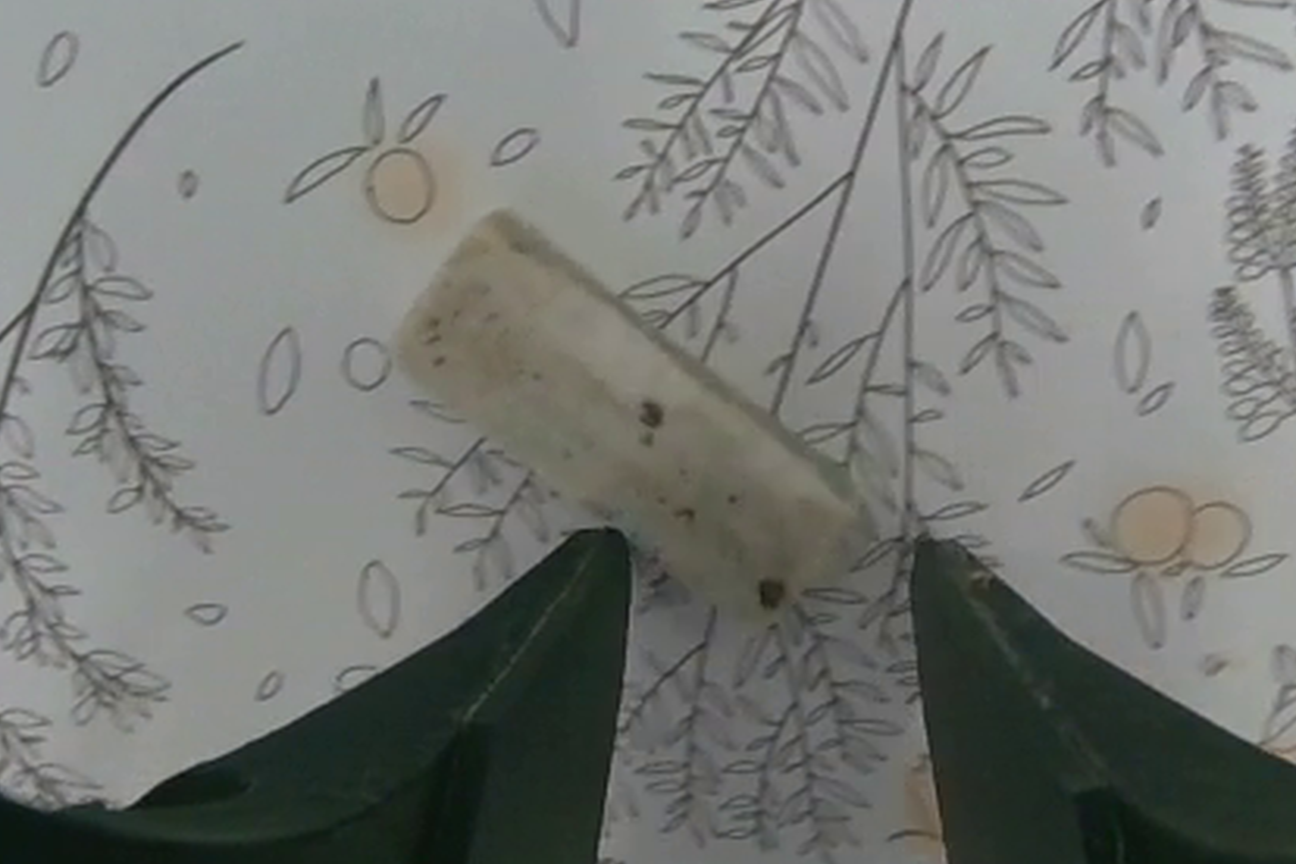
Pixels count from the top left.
i need the depth for the white speckled bar
Use inches. Digits only. 5
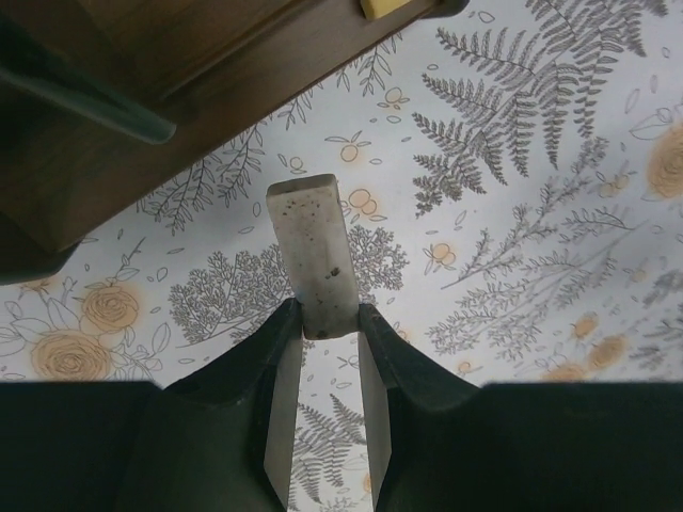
i need the depth for the white speckled bar
Use inches. Digits only. 5
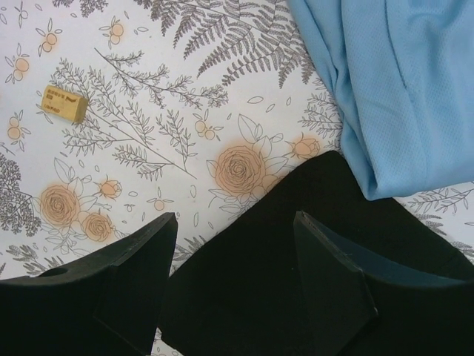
i need the depth for the black cloth seen at (x=234, y=302)
Use inches. Digits only. 9
